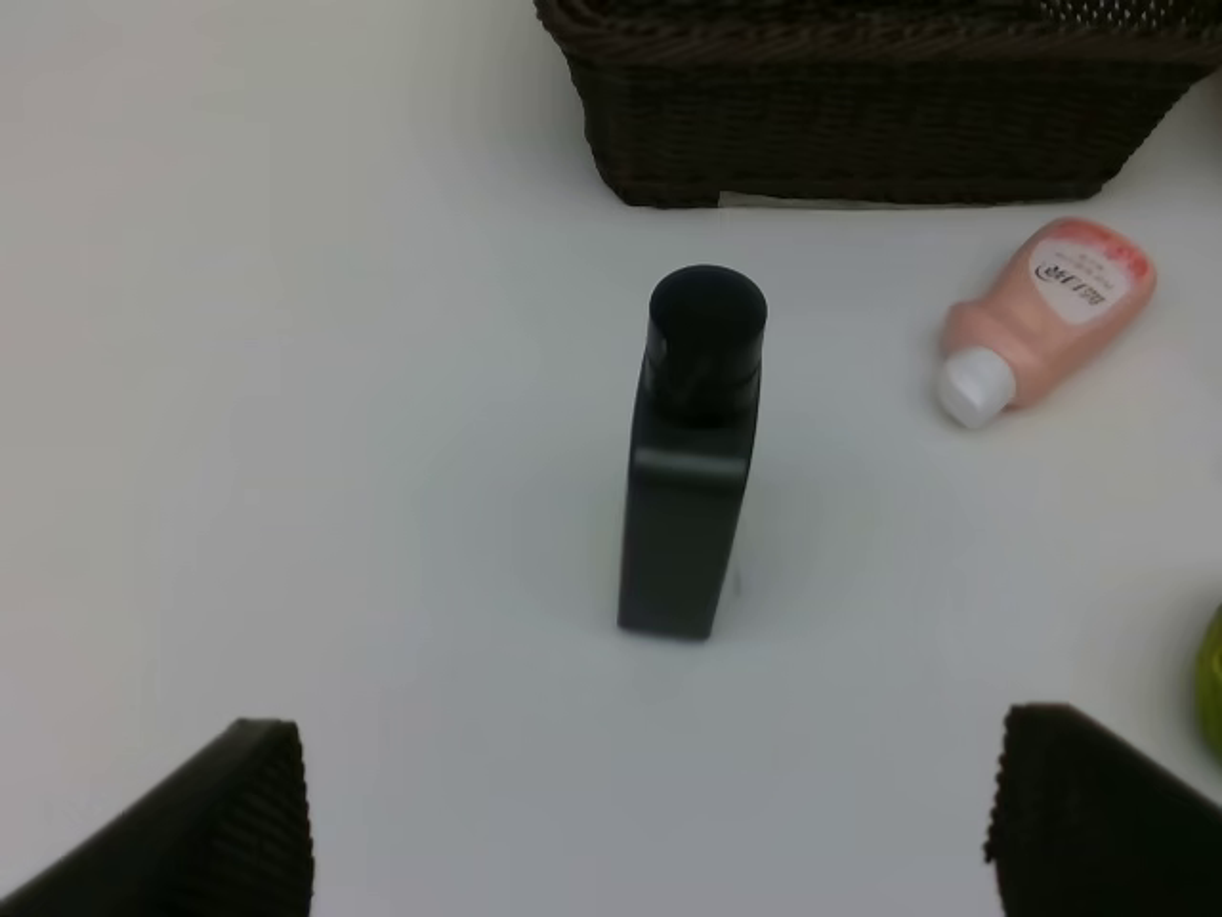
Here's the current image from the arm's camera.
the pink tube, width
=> roughly 1.9 in
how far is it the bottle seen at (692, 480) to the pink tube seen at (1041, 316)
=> Close to 8.5 in.
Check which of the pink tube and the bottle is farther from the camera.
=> Looks like the pink tube.
